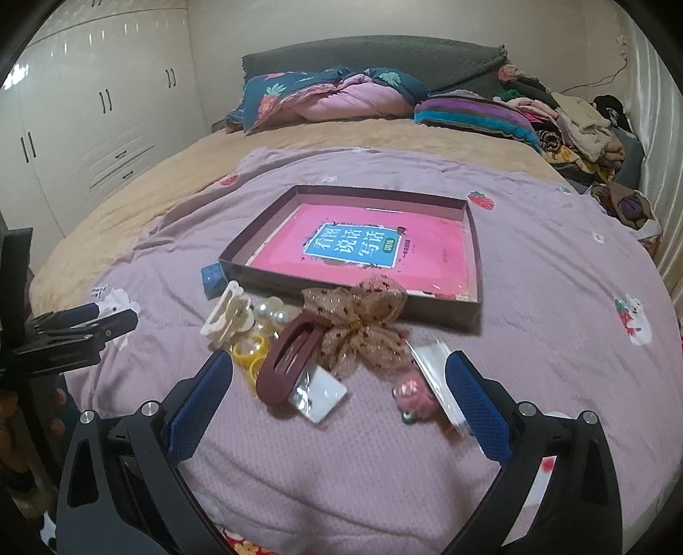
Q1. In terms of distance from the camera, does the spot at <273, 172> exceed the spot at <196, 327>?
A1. yes

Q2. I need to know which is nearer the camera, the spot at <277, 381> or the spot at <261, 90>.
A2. spot at <277, 381>

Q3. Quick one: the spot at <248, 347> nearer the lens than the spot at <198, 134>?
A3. yes

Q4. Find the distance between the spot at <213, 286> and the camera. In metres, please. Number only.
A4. 0.302

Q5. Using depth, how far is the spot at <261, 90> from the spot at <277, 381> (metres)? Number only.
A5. 1.451

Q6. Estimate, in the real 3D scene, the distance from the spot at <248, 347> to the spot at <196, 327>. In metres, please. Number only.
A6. 0.081

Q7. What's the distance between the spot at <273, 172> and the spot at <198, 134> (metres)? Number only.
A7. 2.478

